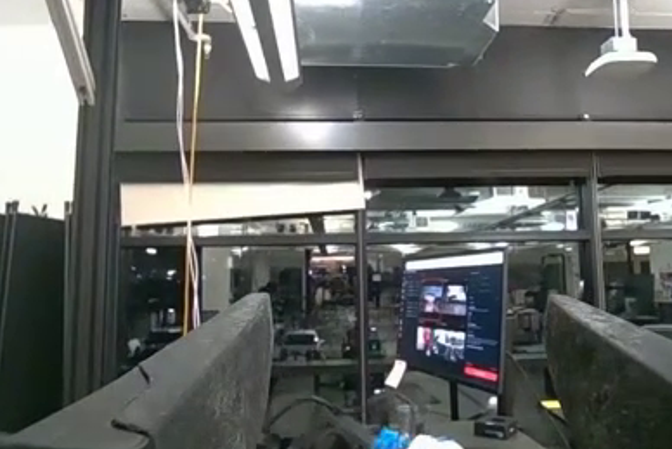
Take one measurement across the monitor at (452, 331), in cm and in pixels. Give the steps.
Real span ≈ 30.6 cm
Edges: (452, 255), (452, 380)
Span in the image = 380 - 255 = 125 px
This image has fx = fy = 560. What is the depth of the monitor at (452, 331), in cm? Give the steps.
Distance from the camera = focal length * real span / span in the image = 560 * 30.6 / 125 = 137.1 cm
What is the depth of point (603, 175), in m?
3.642
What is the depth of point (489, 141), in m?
3.569
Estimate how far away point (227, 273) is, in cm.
363.6
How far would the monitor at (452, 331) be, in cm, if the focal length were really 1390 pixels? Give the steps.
Distance from the camera = focal length * real span / span in the image = 1390 * 30.6 / 125 = 340.3 cm
